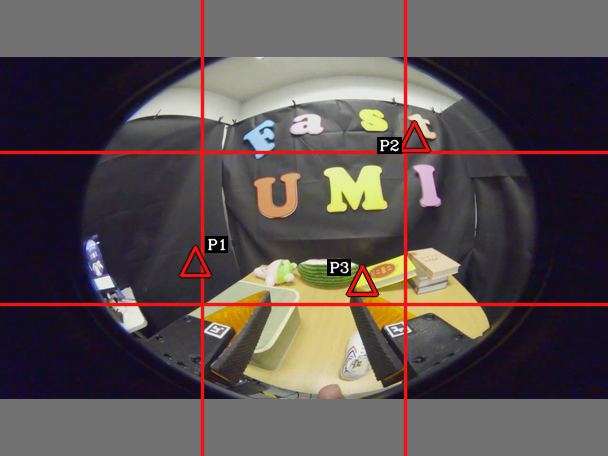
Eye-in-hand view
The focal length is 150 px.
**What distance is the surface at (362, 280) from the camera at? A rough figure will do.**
629 millimeters.

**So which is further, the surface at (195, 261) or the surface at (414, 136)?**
The surface at (195, 261).

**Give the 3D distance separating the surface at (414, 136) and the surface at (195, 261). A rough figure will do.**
1609 millimeters.

